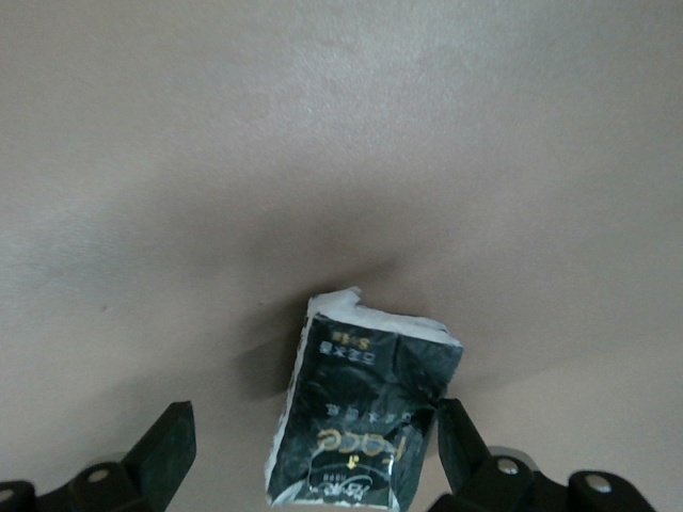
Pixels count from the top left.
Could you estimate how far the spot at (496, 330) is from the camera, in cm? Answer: 16.7cm from the camera.
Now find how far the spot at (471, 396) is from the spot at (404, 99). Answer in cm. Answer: About 12.2cm apart.
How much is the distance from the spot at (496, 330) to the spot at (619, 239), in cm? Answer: 5.8cm or so.
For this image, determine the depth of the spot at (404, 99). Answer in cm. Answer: That's 14.3cm.
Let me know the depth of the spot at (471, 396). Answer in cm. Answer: Roughly 17.4cm from the viewpoint.
